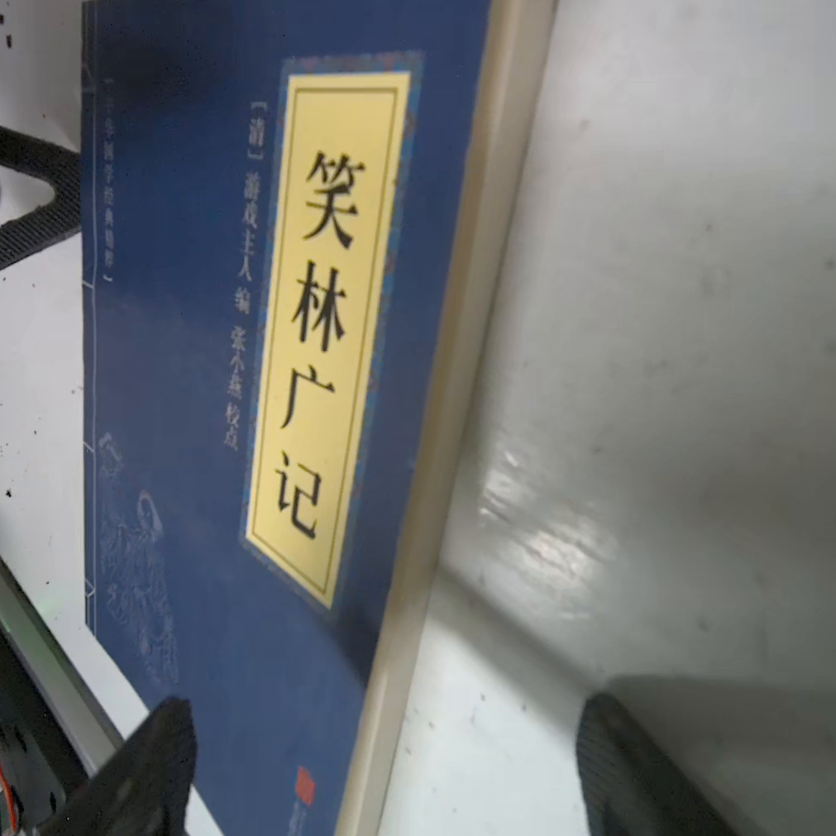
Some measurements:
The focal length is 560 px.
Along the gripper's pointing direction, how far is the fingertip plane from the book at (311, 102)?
about 4.9 cm
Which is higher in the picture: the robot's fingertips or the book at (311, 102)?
the book at (311, 102)
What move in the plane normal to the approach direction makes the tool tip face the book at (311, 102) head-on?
left by 1.2 cm / up by 8.8 cm
